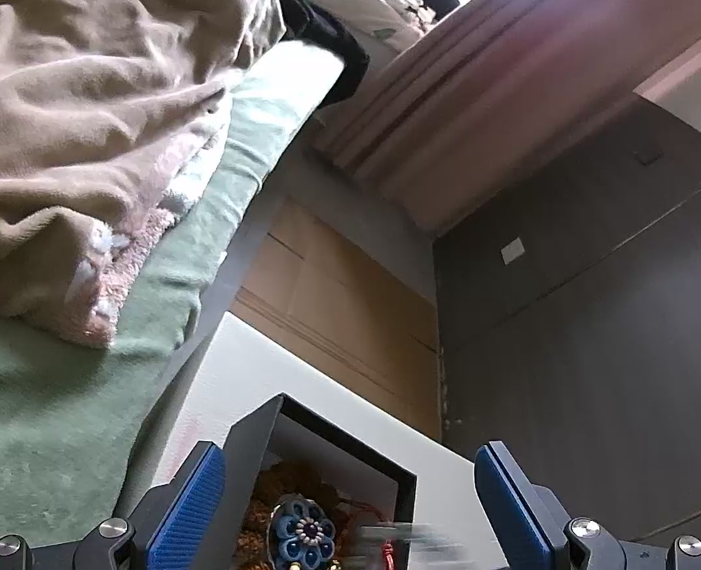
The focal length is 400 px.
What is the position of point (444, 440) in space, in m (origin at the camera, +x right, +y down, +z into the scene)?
(0.266, 0.430, 1.045)

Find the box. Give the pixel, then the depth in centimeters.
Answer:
(317, 512), 19.4 centimeters

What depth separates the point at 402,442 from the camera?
314 millimetres

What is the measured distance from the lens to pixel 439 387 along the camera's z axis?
1.20m

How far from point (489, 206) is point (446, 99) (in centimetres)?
48.8

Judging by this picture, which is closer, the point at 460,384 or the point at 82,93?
the point at 82,93

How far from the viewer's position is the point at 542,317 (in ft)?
3.39

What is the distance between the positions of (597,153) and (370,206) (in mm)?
900

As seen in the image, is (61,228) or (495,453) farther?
(61,228)

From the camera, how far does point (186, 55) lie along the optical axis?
332mm

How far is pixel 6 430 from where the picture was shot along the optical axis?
131mm

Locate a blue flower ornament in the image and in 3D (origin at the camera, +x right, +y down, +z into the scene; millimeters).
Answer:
(307, 545), at (-22, 132, 174)

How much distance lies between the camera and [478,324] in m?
1.23

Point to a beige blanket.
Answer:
(37, 100)

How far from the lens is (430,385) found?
1.17m

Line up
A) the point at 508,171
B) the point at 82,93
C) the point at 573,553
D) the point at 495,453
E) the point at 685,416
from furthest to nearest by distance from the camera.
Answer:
the point at 508,171, the point at 685,416, the point at 82,93, the point at 495,453, the point at 573,553

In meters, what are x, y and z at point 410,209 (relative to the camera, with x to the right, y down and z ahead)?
(0.245, -0.315, 1.628)

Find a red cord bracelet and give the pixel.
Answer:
(377, 565)

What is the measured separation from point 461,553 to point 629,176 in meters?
1.24

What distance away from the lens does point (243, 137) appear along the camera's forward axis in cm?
43.1

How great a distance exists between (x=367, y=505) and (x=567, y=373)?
824 mm
